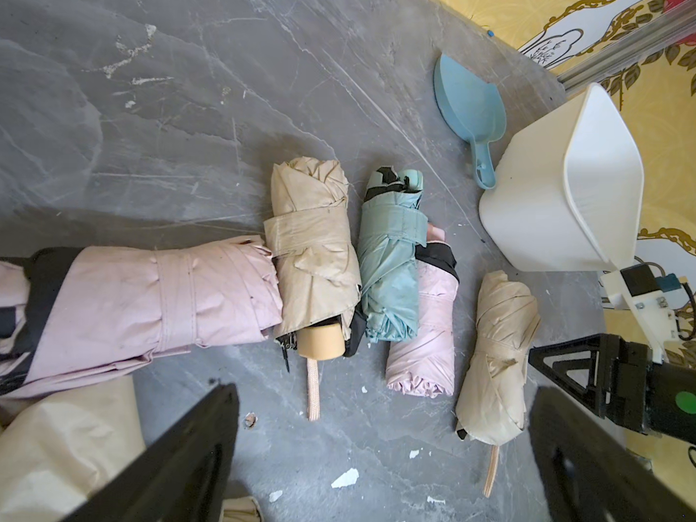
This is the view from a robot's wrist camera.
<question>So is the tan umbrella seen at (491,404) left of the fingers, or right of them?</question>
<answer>right</answer>
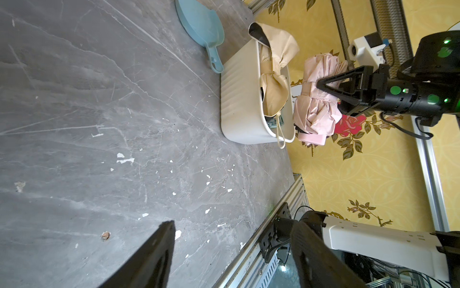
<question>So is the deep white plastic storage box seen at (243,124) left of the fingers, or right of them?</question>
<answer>right</answer>
